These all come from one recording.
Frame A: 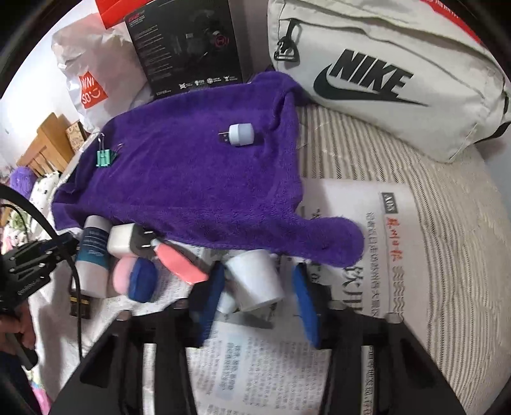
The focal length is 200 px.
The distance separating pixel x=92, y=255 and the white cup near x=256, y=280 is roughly 0.147 m.
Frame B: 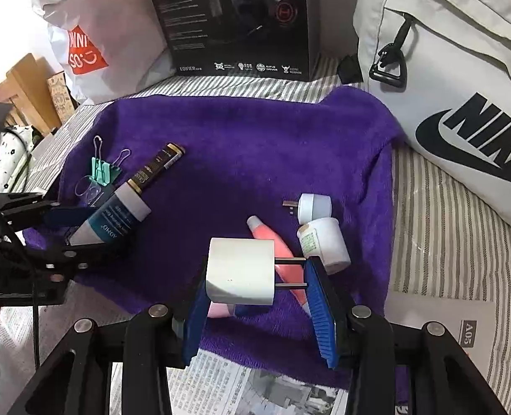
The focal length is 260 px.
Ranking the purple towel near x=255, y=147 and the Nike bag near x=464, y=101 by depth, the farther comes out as the purple towel.
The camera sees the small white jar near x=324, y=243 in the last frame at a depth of 0.153 m.
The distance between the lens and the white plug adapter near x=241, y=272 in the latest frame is 0.103 m.
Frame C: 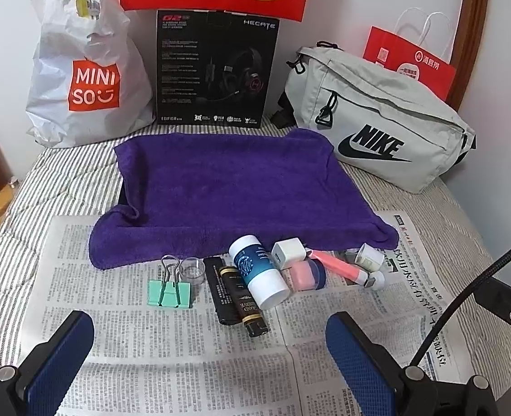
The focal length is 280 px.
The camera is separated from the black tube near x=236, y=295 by 0.262 m.
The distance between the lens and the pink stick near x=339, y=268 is 0.324 m.
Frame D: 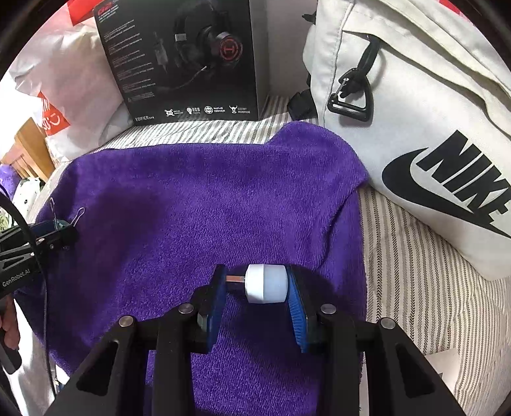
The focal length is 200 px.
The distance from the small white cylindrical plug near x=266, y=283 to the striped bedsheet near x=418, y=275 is 0.125 m.
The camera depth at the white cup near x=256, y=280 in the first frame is 0.106 m.
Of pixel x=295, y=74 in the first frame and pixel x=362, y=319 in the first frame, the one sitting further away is pixel x=295, y=74 in the first frame.
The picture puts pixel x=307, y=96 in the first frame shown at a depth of 0.227 m.
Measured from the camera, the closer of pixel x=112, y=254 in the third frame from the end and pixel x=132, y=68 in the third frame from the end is pixel x=112, y=254 in the third frame from the end.
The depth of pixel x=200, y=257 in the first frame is 0.145 m.
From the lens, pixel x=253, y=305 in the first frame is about 0.102 m away.
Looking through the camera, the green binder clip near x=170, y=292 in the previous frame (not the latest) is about 0.253 m away.
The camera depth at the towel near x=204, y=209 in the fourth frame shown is 0.159 m.
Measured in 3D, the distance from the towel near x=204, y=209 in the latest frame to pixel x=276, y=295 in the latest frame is 0.091 m.
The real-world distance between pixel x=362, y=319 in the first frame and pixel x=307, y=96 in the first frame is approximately 0.263 m.
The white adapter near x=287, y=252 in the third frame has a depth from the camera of 0.305 m.
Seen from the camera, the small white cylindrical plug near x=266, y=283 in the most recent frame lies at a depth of 0.101 m.
